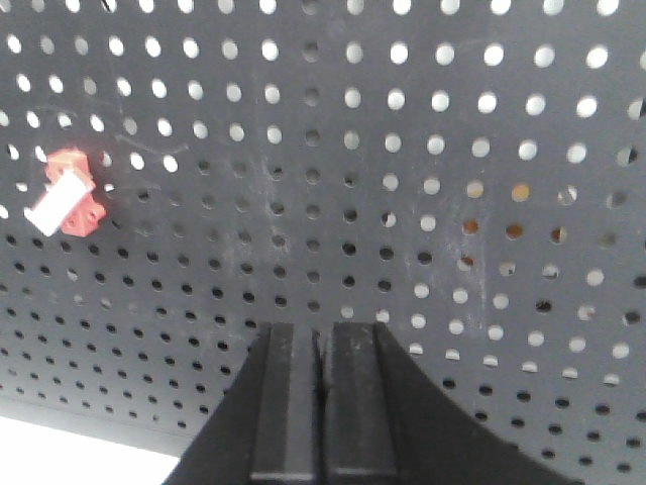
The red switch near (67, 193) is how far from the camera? about 8.7 in
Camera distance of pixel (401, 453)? about 2.8 in
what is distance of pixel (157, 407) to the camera about 11.4 in
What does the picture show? A dark grey panel full of round holes has a small red and white object on its left side, with black gripper fingers in front at the bottom.
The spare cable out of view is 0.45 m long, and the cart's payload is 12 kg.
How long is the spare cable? 0.45 m
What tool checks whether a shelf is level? A spirit level
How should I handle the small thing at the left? Gently, without forcing it
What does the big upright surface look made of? Probably painted metal
